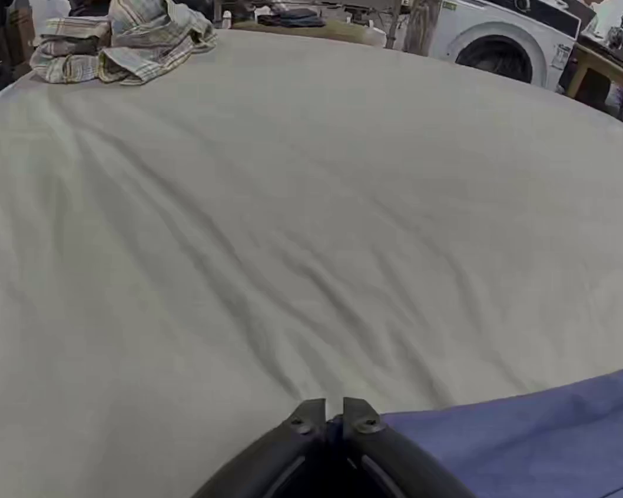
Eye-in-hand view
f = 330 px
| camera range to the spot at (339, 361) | 184 millimetres. |
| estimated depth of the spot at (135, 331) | 182 millimetres. |
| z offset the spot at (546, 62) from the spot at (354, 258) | 729 millimetres. |
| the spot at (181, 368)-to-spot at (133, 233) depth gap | 60 millimetres. |
